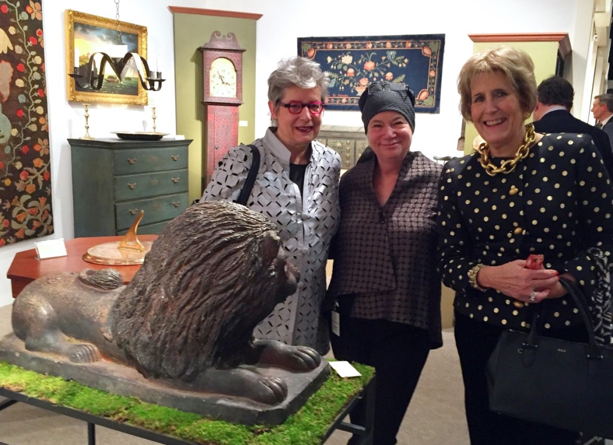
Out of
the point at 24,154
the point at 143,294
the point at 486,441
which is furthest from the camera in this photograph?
the point at 24,154

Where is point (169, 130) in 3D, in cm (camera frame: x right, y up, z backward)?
(-148, 99, -589)

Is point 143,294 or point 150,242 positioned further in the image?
point 150,242

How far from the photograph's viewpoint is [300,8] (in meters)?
6.05

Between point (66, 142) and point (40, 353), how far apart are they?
3676 millimetres

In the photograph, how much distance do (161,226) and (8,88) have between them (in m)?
1.67

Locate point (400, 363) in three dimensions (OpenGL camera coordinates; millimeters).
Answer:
(299, -447, -1735)

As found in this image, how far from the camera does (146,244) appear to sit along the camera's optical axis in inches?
112

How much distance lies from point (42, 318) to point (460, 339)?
3.80 ft

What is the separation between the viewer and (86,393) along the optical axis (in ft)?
4.17

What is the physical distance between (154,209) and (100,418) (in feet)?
12.4

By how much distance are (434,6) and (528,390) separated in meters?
4.93

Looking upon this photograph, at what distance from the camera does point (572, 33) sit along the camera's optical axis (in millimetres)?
5164

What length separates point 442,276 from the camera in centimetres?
162

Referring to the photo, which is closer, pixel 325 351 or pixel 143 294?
pixel 143 294

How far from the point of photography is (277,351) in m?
1.34

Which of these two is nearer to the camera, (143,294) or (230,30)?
(143,294)

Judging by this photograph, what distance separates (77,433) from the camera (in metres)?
2.50

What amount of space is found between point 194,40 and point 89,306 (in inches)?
195

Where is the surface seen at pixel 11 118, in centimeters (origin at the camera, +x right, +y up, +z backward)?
(-214, 76, -398)

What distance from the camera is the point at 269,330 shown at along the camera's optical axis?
1.78 m

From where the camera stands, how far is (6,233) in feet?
13.3

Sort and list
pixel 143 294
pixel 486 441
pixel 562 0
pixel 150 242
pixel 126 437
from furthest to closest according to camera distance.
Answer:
1. pixel 562 0
2. pixel 150 242
3. pixel 126 437
4. pixel 486 441
5. pixel 143 294
